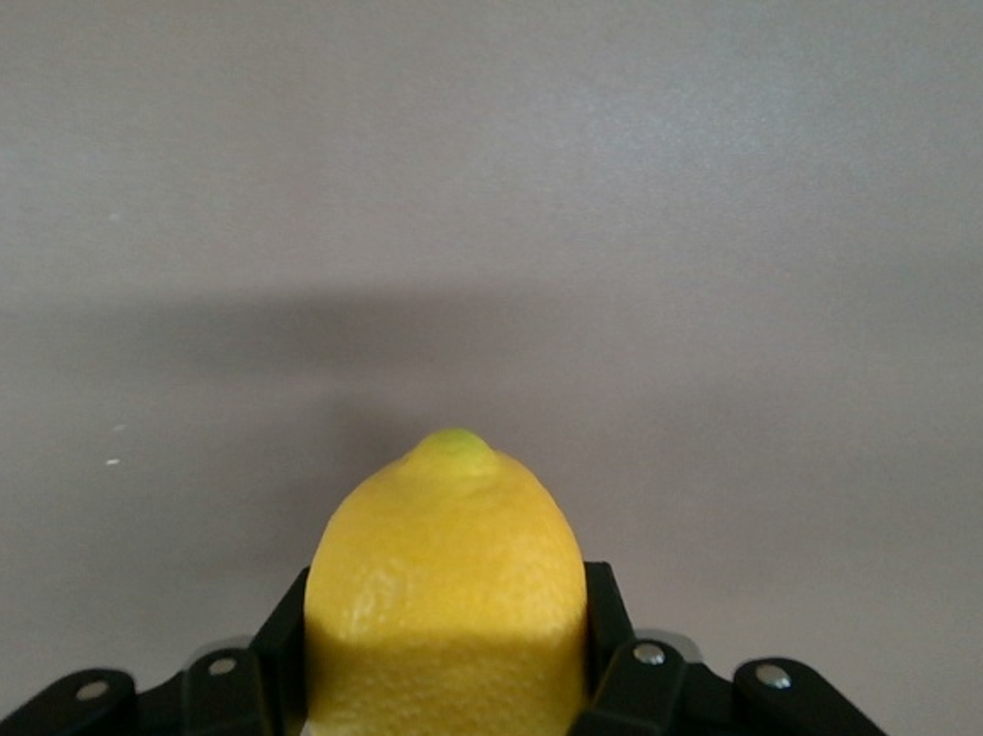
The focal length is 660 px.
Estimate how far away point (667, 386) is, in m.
0.248
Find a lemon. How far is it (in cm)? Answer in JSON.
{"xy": [447, 598], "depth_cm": 11.6}
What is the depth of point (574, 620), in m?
0.125
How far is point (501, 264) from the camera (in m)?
0.240
